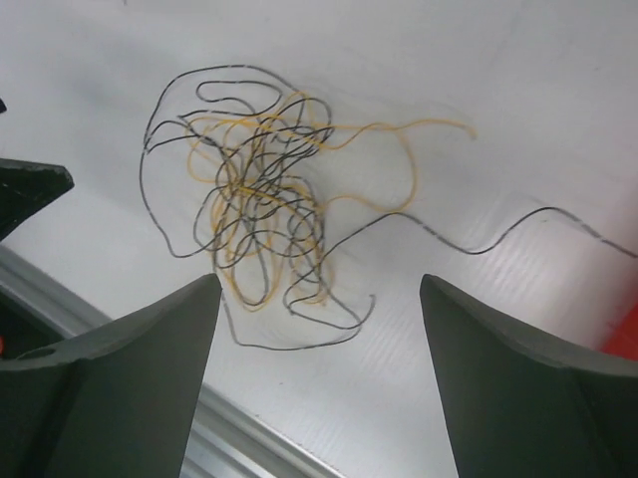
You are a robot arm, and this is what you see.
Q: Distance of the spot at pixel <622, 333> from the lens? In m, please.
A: Maybe 0.258m.
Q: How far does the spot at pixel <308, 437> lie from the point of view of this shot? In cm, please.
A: I'd say 33.0cm.
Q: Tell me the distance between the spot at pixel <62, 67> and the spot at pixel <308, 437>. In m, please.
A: About 0.402m.
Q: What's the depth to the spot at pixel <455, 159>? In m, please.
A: Its depth is about 0.279m.
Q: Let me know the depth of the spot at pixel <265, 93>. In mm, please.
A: It's about 310mm away.
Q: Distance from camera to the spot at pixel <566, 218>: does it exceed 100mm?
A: yes
